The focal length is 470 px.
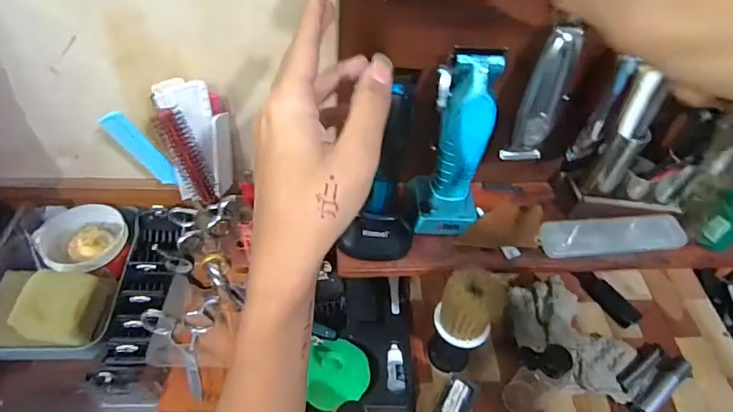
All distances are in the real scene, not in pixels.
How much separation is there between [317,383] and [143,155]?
11.46 inches

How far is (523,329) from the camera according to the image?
530 mm

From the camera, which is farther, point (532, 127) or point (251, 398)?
point (532, 127)

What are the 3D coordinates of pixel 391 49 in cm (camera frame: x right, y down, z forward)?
(2.2, -13.8, 41.0)

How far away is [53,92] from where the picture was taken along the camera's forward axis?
44.1 centimetres

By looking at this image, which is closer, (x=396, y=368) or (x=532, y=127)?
(x=532, y=127)

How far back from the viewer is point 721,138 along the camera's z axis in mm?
468

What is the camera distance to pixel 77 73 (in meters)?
0.427

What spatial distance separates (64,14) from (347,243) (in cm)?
31.6

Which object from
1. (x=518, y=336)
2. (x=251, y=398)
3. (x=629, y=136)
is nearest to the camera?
(x=251, y=398)

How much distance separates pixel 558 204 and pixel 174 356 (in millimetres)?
432

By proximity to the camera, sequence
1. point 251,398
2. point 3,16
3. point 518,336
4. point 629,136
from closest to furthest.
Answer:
point 251,398 → point 3,16 → point 629,136 → point 518,336

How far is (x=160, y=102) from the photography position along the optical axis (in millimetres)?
408

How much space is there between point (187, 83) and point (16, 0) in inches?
5.44

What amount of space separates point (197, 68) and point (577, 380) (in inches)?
20.04

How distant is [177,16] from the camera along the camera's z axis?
0.390 meters

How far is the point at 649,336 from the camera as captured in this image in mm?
568

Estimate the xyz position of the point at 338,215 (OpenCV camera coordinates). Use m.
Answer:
(-0.014, 0.005, 0.237)

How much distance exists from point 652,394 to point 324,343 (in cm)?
36.7

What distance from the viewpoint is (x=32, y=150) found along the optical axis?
496mm

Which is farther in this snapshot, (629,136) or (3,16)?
(629,136)

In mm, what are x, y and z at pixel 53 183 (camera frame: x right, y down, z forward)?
(-355, -25, 529)

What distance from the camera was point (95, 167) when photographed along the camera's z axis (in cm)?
51.0
